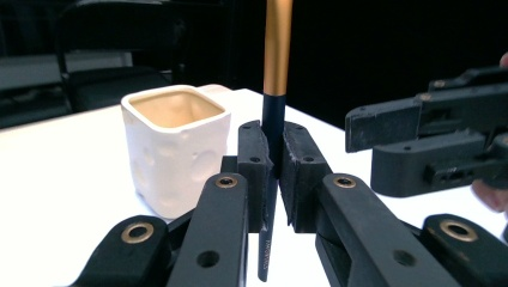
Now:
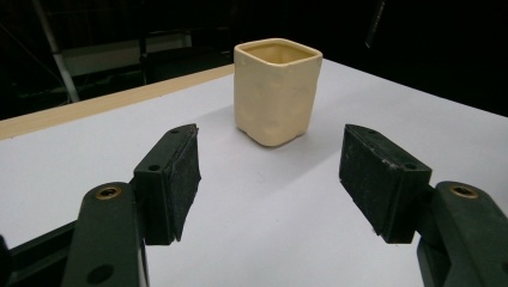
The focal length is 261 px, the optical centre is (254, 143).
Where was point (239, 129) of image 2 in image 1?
[138, 193]
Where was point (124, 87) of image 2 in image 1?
[49, 106]
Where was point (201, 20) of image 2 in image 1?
[134, 42]
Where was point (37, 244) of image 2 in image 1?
on the gripper
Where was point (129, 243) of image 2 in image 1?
on the gripper
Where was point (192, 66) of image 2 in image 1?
[125, 89]
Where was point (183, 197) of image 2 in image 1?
on the gripper
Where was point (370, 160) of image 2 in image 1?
on the gripper
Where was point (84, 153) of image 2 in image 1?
out of view
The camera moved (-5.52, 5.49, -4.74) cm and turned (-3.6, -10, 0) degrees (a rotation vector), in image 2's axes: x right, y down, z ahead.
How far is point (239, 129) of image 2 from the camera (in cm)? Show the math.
In image 1: (138, 193)
Lens distortion: small
Corrected for the turn = (138, 193) rotated by (3.6, 10, 0) degrees = (190, 174)
Shift in x = 190 - 239 = -49 px
Pixels from centre = 190 - 254 = -64 px
Depth = (focal length · move right - pixels from centre · move ahead) / shift = (261 · (-5.52) - (-64) · (-4.74)) / (-49) = (-1440.72 - 303.36) / (-49) = -1744.08 / (-49) = 35.6 cm
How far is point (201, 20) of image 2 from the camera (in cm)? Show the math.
In image 1: (134, 42)
Lens distortion: small
Corrected for the turn = (134, 42) rotated by (3.6, 10, 0) degrees = (183, 30)
Shift in x = 183 - 201 = -18 px
Pixels from centre = 183 - 254 = -71 px
Depth = (focal length · move right - pixels from centre · move ahead) / shift = (261 · (-5.52) - (-71) · (-4.74)) / (-18) = (-1440.72 - 336.54) / (-18) = -1777.26 / (-18) = 98.7 cm
